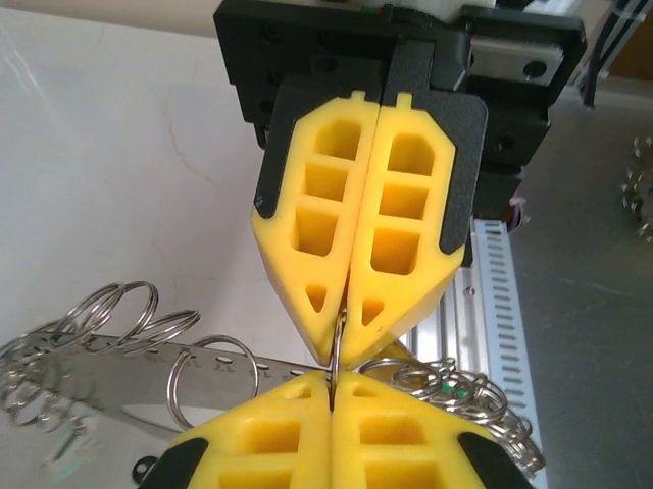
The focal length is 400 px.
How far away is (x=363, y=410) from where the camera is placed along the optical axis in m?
0.072

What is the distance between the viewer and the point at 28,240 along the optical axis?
421mm

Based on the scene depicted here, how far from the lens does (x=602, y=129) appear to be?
597mm

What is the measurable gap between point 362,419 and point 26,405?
37.7cm

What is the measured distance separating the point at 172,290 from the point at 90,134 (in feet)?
0.881

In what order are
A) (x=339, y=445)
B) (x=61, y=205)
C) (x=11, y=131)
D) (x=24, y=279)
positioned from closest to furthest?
1. (x=339, y=445)
2. (x=24, y=279)
3. (x=61, y=205)
4. (x=11, y=131)

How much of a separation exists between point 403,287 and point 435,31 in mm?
69

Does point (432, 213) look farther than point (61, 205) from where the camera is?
No

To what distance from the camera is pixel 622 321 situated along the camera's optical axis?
41.7 centimetres

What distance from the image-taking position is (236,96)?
0.579m

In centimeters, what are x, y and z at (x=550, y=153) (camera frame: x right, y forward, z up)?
(31.3, 55.8, 12.7)

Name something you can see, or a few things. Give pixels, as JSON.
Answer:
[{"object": "metal strip", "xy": [103, 380]}, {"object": "keyring", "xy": [336, 345]}]

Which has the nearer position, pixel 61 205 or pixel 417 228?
pixel 417 228

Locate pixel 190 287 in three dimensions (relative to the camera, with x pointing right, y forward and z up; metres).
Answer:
(-0.138, 0.404, -0.044)

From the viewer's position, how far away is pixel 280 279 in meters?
0.094

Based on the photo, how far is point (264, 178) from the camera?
9.8 cm

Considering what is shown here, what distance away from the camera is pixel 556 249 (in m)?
0.465

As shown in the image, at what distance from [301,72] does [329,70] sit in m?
0.012
